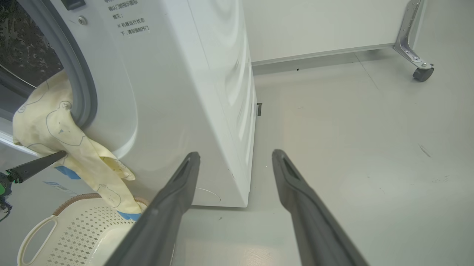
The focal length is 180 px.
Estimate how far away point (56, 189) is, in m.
0.55
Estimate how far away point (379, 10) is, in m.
0.64
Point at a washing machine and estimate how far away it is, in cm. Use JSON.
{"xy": [152, 54], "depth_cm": 18.1}
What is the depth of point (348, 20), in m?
0.67
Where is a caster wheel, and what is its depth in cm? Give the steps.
Position in the image: (422, 74)
Edges: (413, 75), (431, 74)
Apparent size = √((431 − 413)² + (75 − 74)²) = 18 px
Physical size ≈ 6.0 cm
Distance = focal length × physical size ÷ apparent size = 180 × 6.0 ÷ 18 = 60.0 cm
